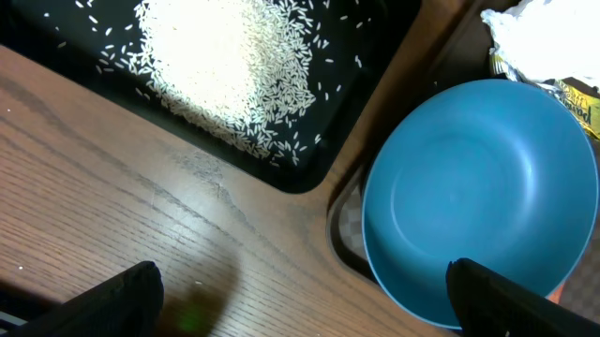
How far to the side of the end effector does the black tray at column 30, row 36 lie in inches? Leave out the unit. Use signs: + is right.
-8
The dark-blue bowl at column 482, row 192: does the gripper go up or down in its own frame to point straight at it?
down
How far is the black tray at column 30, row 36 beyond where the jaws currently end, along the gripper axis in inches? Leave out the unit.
7
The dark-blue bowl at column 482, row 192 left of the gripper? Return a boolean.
False
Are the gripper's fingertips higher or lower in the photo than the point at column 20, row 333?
Higher
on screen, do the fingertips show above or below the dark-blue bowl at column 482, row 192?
Below
